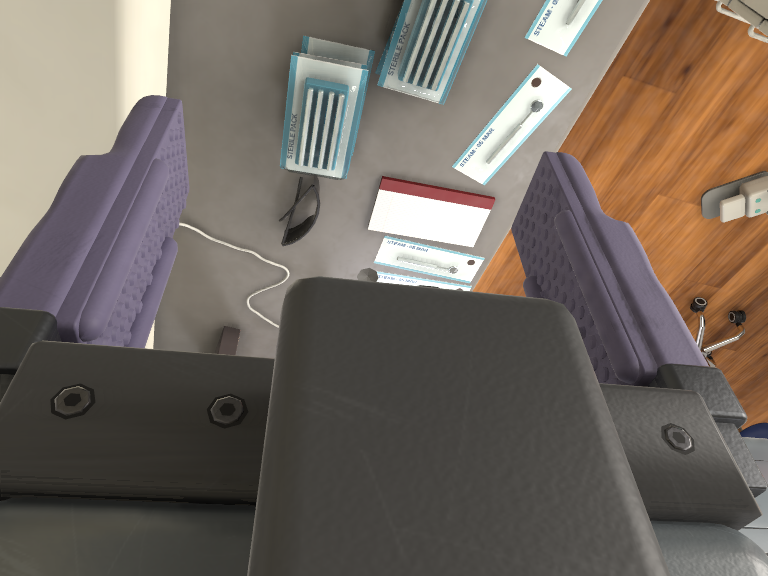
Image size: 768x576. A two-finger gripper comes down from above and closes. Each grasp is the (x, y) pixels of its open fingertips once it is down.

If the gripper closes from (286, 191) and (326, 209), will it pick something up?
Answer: Yes

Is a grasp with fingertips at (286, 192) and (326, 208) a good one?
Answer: Yes

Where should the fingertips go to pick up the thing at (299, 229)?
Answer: [[283, 200], [321, 215]]

